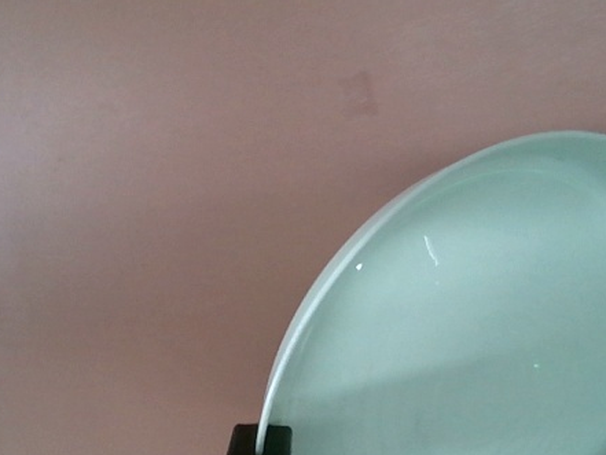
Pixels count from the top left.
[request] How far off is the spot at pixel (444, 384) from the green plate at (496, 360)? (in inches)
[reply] 0.8
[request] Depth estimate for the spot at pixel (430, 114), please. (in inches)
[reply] 13.7
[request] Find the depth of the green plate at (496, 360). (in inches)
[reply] 7.1
